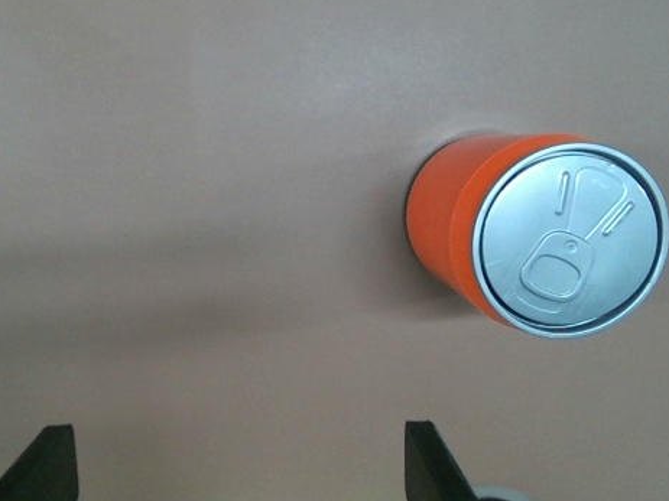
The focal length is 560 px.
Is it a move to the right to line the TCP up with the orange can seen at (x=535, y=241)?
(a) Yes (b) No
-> (a) Yes
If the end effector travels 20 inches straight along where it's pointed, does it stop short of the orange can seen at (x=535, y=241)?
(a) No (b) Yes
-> (a) No
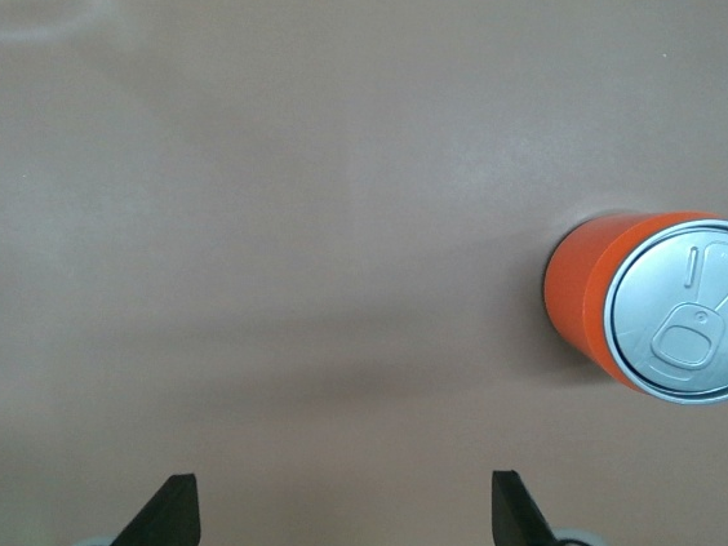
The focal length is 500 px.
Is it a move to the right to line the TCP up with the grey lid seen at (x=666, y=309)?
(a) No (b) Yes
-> (b) Yes
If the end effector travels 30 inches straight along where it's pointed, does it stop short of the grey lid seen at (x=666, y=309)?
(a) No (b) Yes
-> (a) No
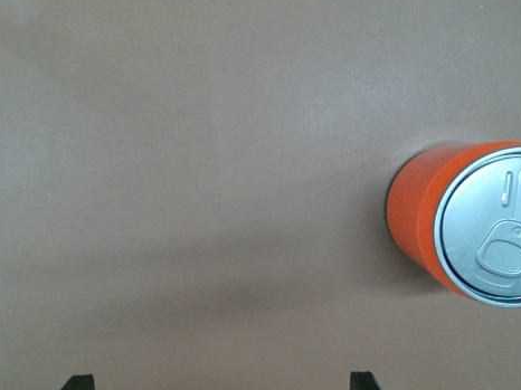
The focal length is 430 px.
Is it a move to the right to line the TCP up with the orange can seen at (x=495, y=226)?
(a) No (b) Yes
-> (b) Yes
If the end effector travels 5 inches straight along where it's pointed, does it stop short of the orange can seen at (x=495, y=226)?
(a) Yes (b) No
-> (a) Yes
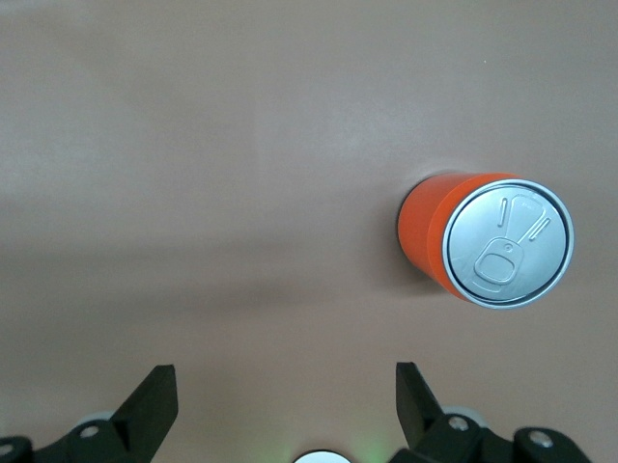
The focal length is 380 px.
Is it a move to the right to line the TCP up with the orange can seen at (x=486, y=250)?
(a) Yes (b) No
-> (a) Yes
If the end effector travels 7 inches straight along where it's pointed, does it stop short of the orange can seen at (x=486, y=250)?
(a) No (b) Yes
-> (b) Yes
